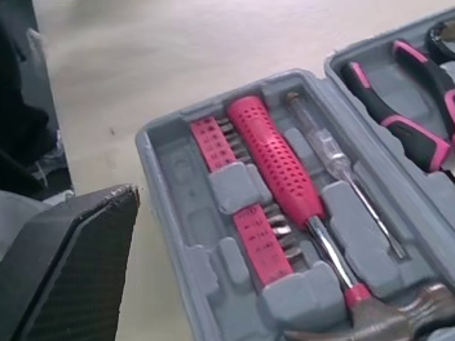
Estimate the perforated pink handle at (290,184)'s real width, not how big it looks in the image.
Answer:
~22 mm
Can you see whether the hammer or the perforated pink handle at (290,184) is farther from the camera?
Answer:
the perforated pink handle
